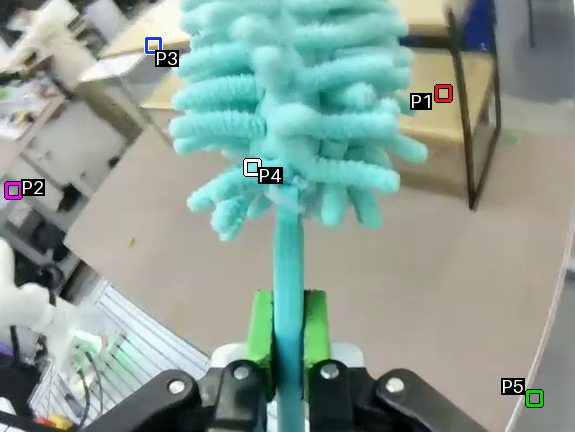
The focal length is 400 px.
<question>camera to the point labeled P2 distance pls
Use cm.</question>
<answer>197 centimeters</answer>
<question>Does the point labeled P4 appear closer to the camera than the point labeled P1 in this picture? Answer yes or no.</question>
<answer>yes</answer>
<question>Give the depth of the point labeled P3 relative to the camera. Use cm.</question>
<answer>67 centimeters</answer>
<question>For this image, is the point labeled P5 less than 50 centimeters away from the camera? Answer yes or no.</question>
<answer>no</answer>
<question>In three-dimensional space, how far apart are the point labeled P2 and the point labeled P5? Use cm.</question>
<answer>274 centimeters</answer>
